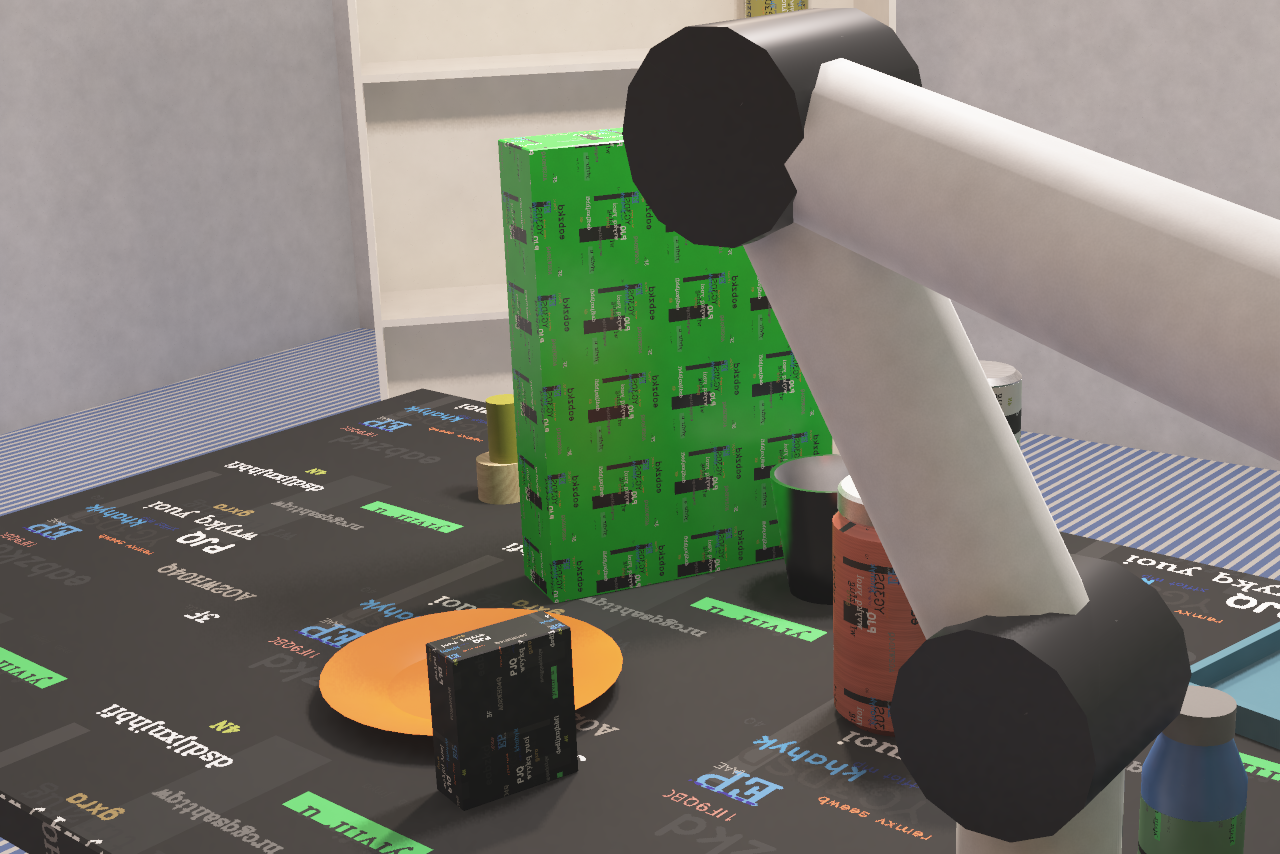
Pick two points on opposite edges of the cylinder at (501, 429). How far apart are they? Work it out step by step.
Actual span ~ 5.1 cm
Opposite edges: (499, 395), (503, 463)
Apparent span = sqrt((503 - 499)**2 + (463 - 395)**2) = 68 px
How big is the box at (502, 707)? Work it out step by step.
Actual span ~ 8.8 cm
Opposite edges: (496, 623), (510, 794)
Apparent span = sqrt((510 - 496)**2 + (794 - 623)**2) = 172 px
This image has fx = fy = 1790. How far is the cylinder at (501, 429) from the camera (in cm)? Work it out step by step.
Depth = focal length * actual span / apparent span = 1790 * 5.1 / 68 = 134.2 cm
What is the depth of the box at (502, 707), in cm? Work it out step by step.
Depth = focal length * actual span / apparent span = 1790 * 8.8 / 172 = 91.6 cm
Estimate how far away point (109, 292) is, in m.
4.422
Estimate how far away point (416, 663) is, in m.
1.062
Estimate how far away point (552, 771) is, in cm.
92.3
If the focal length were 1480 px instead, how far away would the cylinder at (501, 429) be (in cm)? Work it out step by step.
Depth = focal length * actual span / apparent span = 1480 * 5.1 / 68 = 111.0 cm
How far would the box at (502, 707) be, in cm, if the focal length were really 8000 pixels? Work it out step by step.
Depth = focal length * actual span / apparent span = 8000 * 8.8 / 172 = 409.3 cm
